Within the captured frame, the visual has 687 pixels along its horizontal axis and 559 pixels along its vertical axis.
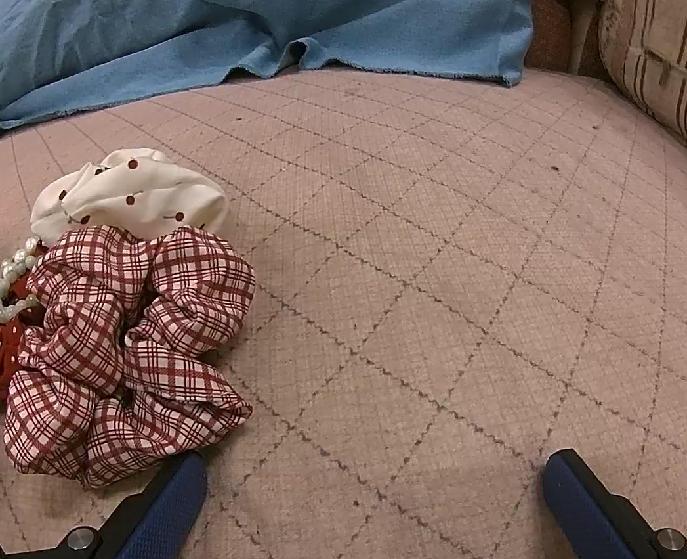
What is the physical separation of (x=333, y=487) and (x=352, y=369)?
0.128 feet

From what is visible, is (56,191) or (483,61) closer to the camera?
(56,191)

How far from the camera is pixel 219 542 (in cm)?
8.8

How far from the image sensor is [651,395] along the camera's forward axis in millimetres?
111

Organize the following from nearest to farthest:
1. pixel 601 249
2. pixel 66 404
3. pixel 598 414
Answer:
pixel 66 404
pixel 598 414
pixel 601 249

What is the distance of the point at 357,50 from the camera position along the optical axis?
36.7cm

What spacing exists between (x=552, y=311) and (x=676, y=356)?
6.0 centimetres

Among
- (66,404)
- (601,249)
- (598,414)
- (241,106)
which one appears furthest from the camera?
(241,106)

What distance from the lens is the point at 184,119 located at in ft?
0.916

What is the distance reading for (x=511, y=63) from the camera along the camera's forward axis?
0.343 metres

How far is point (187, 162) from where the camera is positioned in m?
0.228

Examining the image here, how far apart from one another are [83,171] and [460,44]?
1.235 feet

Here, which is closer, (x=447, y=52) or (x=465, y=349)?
(x=465, y=349)

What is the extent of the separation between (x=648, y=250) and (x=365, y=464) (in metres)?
0.181

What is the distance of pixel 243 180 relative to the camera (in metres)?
0.208

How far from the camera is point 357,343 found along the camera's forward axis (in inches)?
5.26

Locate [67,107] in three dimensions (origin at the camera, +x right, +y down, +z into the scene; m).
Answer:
(-0.310, -0.204, 0.345)

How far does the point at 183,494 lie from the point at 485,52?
1.401 ft

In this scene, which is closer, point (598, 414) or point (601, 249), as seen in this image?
point (598, 414)

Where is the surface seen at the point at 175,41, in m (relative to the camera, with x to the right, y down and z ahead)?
(-0.186, -0.266, 0.359)

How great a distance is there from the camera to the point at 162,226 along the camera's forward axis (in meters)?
0.126

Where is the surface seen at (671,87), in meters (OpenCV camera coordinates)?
(0.340, -0.227, 0.290)

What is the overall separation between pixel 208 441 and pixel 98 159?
0.245 m
